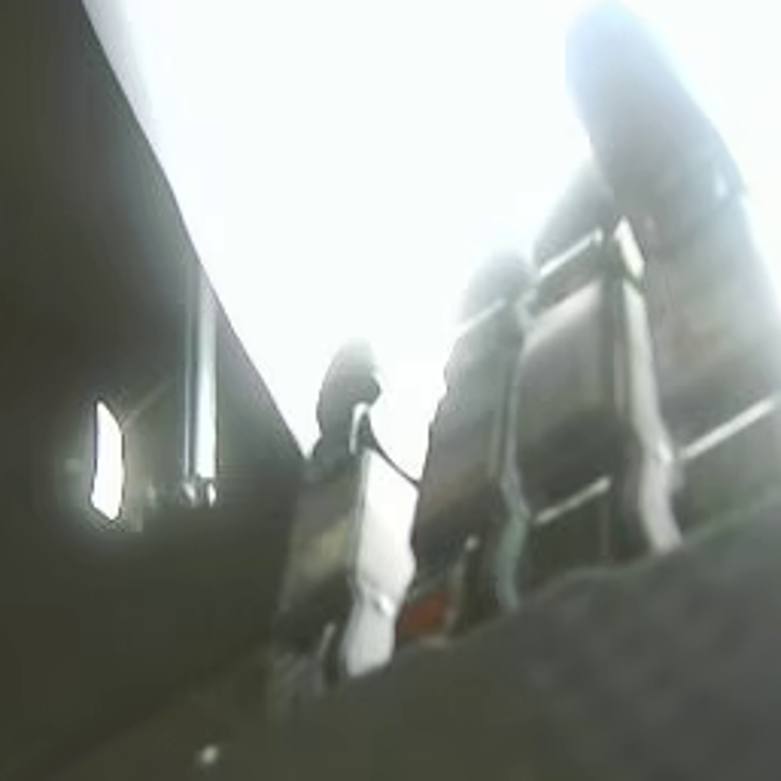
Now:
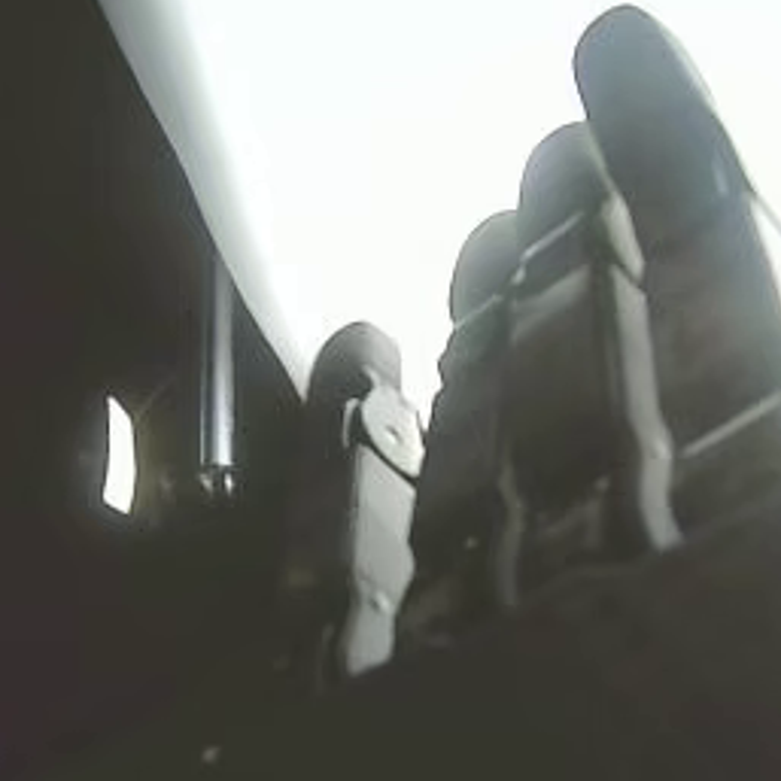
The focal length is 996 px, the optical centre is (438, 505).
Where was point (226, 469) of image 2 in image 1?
[209, 479]
